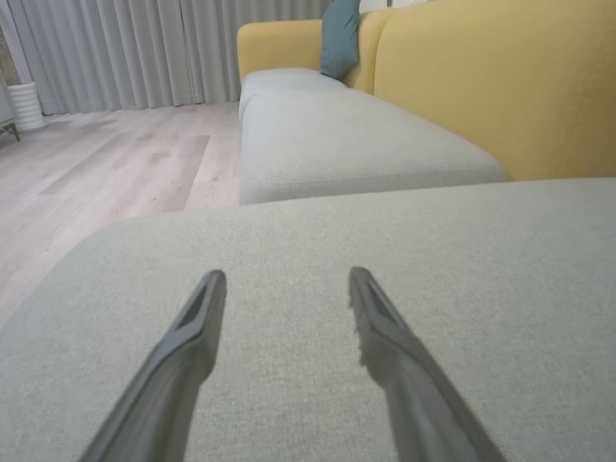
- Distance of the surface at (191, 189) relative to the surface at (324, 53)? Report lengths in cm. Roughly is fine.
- It's about 113 cm.
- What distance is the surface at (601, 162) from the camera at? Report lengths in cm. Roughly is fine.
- I'd estimate 68 cm.
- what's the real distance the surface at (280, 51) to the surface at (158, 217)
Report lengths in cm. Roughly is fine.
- My estimate is 255 cm.
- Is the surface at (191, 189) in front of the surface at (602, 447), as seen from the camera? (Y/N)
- N.
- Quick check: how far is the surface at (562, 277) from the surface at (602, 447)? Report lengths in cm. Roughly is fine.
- The distance is about 16 cm.
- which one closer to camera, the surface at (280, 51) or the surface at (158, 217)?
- The surface at (158, 217) is the nearer one.
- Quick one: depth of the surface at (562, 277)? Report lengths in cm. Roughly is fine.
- 31 cm from the camera.
